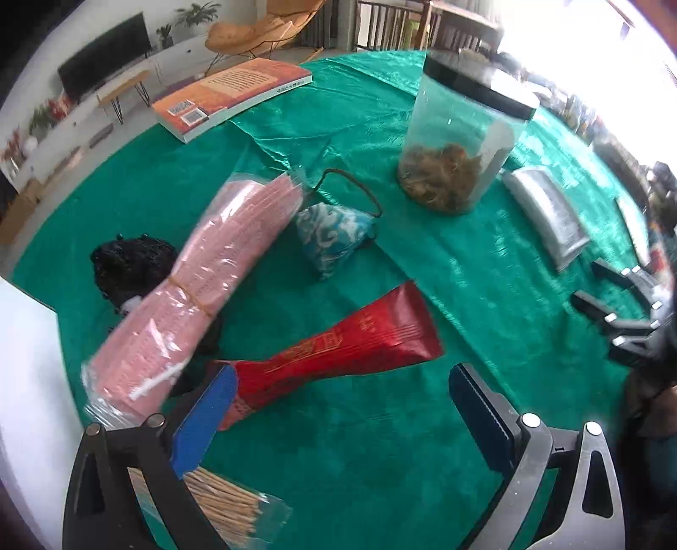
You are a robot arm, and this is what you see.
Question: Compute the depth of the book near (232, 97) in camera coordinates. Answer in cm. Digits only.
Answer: 23.3

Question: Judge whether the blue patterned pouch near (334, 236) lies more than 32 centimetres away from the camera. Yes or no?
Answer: no

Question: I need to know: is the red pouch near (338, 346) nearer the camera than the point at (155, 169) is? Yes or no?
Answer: yes

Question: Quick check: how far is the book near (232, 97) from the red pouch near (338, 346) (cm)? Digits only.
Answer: 31.6

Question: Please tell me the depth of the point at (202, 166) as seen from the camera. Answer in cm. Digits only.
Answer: 21.1

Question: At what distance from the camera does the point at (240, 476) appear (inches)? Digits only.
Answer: 4.7

